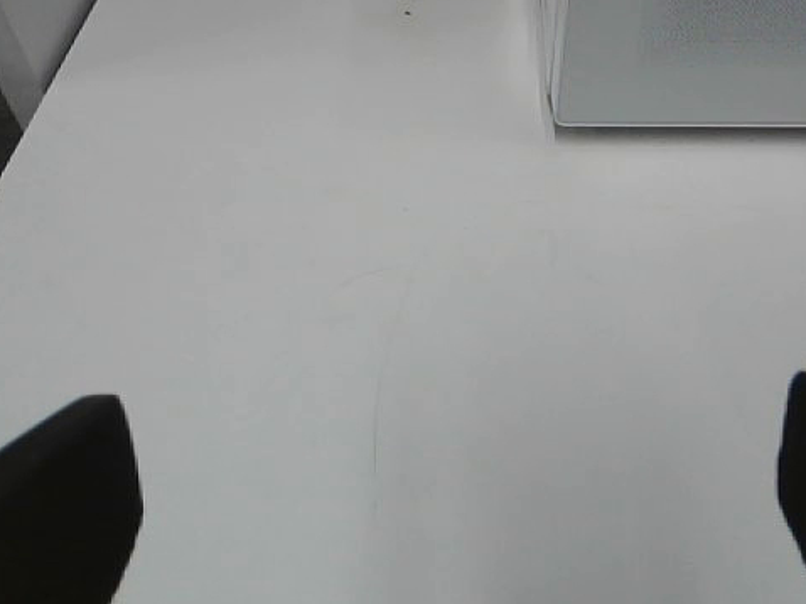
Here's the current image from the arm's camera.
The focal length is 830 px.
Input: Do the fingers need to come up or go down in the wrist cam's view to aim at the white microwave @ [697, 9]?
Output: Go up.
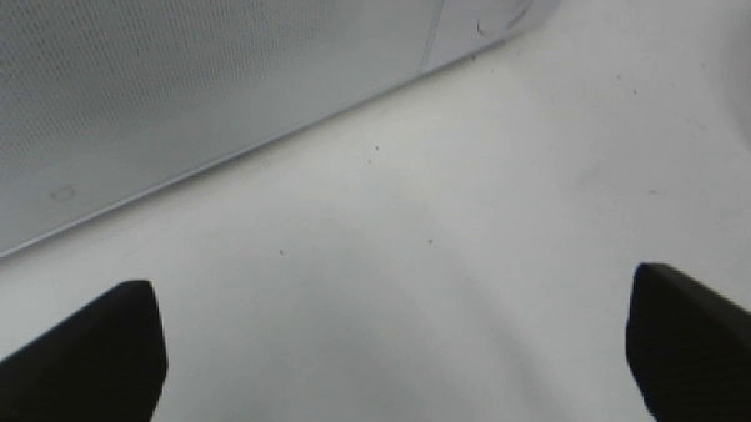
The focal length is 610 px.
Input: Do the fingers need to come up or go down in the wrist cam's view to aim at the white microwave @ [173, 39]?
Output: Go up.
